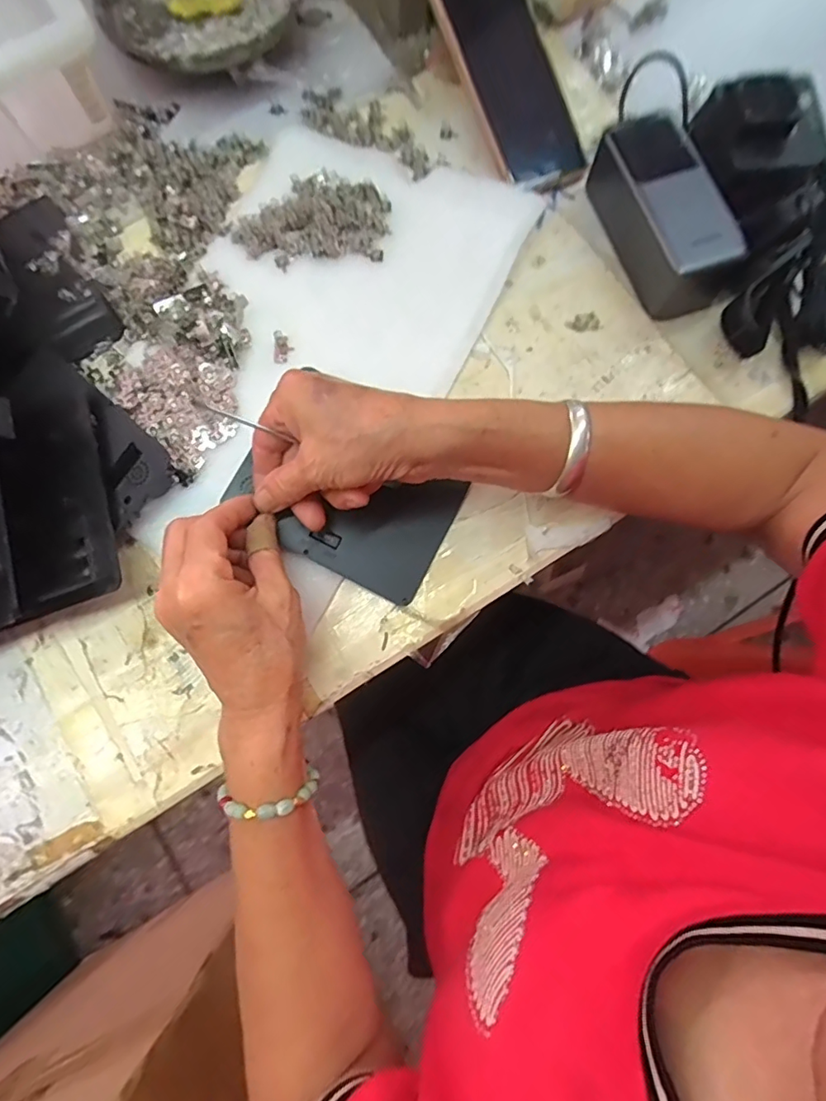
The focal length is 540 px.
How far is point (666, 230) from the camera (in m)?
0.35
